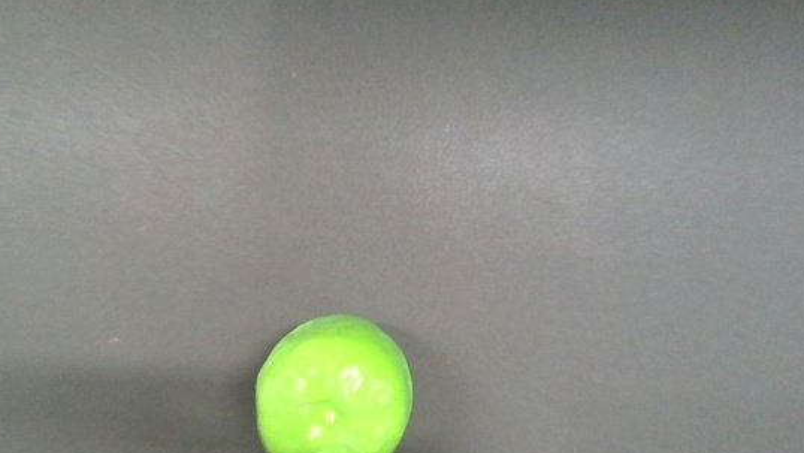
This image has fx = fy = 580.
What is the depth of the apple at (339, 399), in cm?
26.2
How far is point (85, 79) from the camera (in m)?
0.307
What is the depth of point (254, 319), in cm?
31.5
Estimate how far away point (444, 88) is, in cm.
30.2
